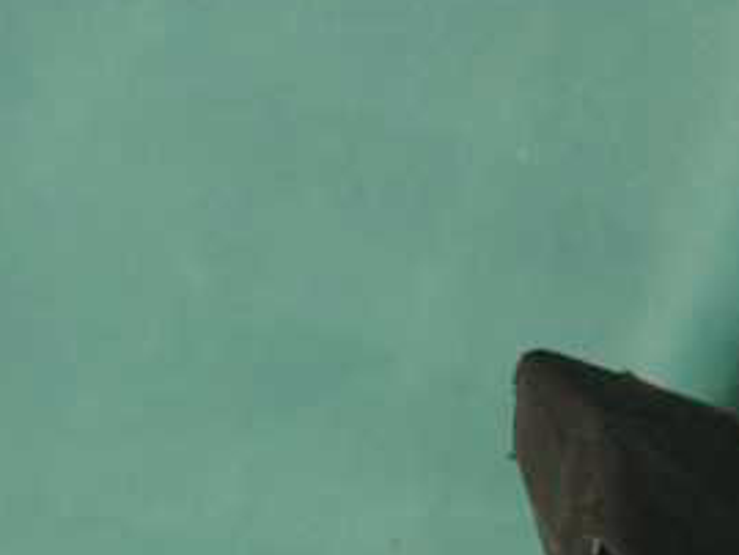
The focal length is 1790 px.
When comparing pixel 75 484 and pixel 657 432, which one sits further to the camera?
pixel 75 484

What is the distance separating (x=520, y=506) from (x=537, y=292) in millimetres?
50

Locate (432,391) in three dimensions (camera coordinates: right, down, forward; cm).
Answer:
(1.3, 2.4, 37.9)

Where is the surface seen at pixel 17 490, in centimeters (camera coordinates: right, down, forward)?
(-7.7, 4.7, 38.8)

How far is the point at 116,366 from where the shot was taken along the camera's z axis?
0.377 metres

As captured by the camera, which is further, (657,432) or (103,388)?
(103,388)

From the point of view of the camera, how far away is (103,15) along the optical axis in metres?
0.349

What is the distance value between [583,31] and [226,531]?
0.133 metres

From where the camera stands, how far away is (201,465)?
38.6cm

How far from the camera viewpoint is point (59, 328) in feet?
1.227

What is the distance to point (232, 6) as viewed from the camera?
1.143 ft

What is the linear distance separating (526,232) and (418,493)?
6.3cm

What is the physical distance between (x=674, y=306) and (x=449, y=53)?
0.232ft

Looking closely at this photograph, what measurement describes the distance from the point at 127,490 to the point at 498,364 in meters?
0.085

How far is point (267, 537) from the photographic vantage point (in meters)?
0.392

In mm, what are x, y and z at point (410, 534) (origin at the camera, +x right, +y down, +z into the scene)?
(9, 56, 392)

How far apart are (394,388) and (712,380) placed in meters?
0.066

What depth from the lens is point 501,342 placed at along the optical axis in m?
0.375

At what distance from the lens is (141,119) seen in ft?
1.171

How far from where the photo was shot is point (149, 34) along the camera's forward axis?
0.351 meters
